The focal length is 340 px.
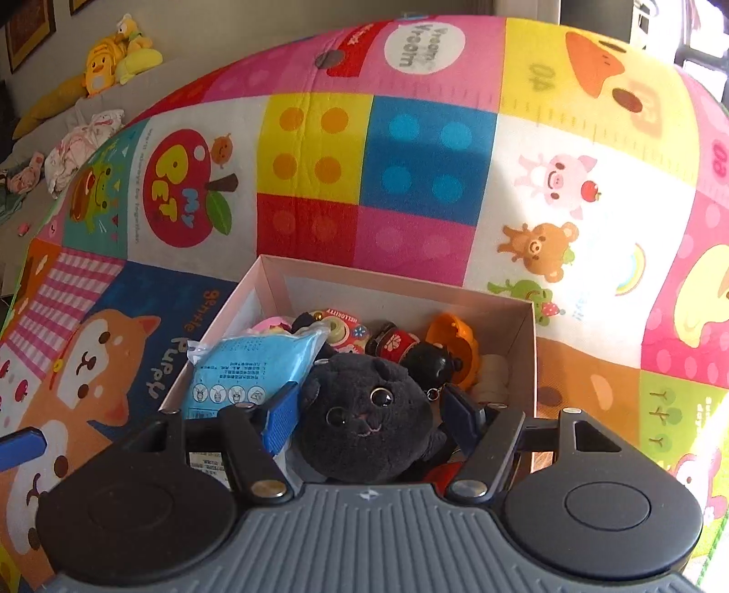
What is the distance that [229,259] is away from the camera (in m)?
0.327

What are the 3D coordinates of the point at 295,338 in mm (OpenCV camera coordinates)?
(-40, 16, 181)

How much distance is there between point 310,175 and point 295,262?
0.296 ft

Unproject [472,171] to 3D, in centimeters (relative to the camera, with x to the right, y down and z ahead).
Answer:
(8.1, -10.6, 24.3)

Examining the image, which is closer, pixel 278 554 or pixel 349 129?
pixel 278 554

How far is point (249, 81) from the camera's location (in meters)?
0.271

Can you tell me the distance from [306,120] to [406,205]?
11.4 centimetres

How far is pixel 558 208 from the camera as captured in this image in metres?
0.236

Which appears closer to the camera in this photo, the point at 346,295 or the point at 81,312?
the point at 346,295

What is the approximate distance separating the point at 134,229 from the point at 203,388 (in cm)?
30.5

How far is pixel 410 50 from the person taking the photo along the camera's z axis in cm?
22.9

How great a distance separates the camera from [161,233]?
334 mm

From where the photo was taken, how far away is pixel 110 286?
12.90 inches

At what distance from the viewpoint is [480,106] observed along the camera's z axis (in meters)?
0.222

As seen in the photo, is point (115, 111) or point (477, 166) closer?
point (477, 166)

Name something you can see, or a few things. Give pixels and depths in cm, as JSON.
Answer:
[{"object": "black plush cat", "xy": [365, 420], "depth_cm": 11.6}]

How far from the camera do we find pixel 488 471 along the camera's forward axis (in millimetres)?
60

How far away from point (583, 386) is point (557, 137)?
0.661 feet
